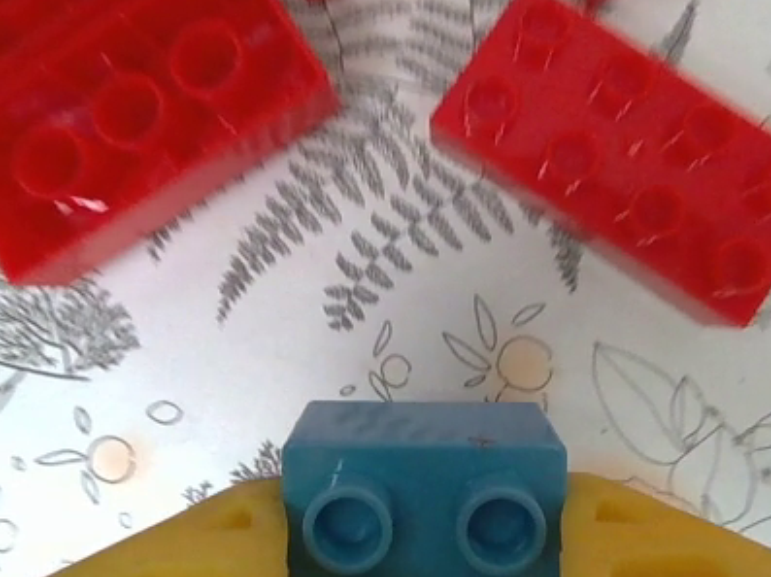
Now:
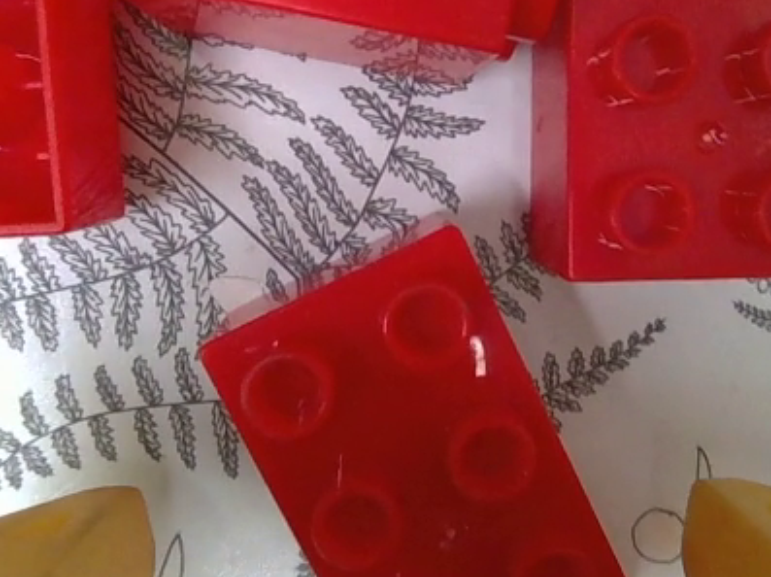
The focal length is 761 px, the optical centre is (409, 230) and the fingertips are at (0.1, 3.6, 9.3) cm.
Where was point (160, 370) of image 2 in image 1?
[409, 197]
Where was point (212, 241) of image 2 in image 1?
[398, 103]
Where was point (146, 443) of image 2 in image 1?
[425, 247]
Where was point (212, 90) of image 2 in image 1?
[351, 19]
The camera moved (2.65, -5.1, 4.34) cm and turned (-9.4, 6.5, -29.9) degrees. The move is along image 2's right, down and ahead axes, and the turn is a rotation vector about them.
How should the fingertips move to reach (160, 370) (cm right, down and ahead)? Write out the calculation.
Match in image 1: (409, 197)
Lens distortion: small
Corrected for the turn = (409, 197) rotated by (9.4, -6.5, 29.9) degrees = (375, 57)
Disparity in y = 57 - 370 = -313 px
Pixels from centre = 57 - 230 = -173 px
Depth = (focal length · move down - pixels from centre · move ahead) / disparity = (761 · (-5.1) - (-173) · 4.34) / (-313) = (-3881.1 - (-750.82)) / (-313) = -3130.28 / (-313) = 10.0 cm
Right of the camera = (x - centre x) · depth / focal length = (160 - 409) · 10.0 / 761 = -3.3 cm
Down from the camera = (y - centre y) · depth / focal length = (370 - 230) · 10.0 / 761 = 1.8 cm
Offset = (right, down, depth) - fingertips = (-3.3, 1.8, 10.0) - (0.1, 3.6, 9.3) = (-3.4, -1.8, 0.7) cm
Is that point where the fingertips would close? maybe
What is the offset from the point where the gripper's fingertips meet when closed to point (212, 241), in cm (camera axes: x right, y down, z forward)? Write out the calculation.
Match in image 1: (398, 103)
Lens distortion: small
Corrected for the turn = (398, 103) rotated by (9.4, -6.5, 29.9) degrees = (414, -36)
Disparity in y = -36 - 241 = -277 px
Pixels from centre = -36 - 230 = -266 px
Depth = (focal length · move down - pixels from centre · move ahead) / disparity = (761 · (-5.1) - (-266) · 4.34) / (-277) = (-3881.1 - (-1154.44)) / (-277) = -2726.66 / (-277) = 9.8 cm
Right of the camera = (x - centre x) · depth / focal length = (212 - 409) · 9.8 / 761 = -2.5 cm
Down from the camera = (y - centre y) · depth / focal length = (241 - 230) · 9.8 / 761 = 0.1 cm
Offset = (right, down, depth) - fingertips = (-2.5, 0.1, 9.8) - (0.1, 3.6, 9.3) = (-2.6, -3.5, 0.5) cm
Is that point where the fingertips would close? no
